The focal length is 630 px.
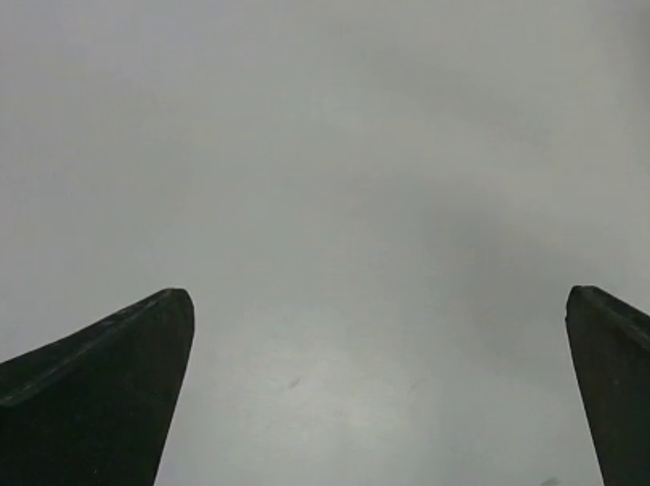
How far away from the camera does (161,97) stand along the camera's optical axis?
0.432 metres

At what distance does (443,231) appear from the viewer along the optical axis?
46.5 cm

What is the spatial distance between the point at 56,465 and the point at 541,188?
46.4 centimetres

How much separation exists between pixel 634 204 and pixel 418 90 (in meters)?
0.221

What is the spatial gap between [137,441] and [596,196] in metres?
0.479

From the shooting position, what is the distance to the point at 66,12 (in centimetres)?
42.9

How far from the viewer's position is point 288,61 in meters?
0.464

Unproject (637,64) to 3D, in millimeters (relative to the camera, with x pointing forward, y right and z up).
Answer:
(571, 303, 173)

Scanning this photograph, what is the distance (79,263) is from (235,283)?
0.301 feet

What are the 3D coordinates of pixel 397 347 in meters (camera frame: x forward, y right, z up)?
(0.433, 0.051, -0.072)

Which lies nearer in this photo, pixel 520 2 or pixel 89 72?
pixel 89 72

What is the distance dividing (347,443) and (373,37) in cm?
30.4

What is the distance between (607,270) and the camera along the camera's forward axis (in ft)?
1.637

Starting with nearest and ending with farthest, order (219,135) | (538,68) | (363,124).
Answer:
1. (219,135)
2. (363,124)
3. (538,68)

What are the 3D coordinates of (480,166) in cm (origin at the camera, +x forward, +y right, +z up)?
(48.9, 12.4, 6.1)

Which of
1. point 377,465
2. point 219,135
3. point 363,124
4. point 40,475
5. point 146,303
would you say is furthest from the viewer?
point 363,124

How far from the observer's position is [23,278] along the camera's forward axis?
382 mm

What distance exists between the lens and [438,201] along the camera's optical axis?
471mm

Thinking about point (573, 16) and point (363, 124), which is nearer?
point (363, 124)

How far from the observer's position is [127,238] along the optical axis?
1.322 ft

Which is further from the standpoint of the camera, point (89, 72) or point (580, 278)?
point (580, 278)

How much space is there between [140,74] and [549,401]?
371 millimetres

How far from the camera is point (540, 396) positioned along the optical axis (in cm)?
45.3
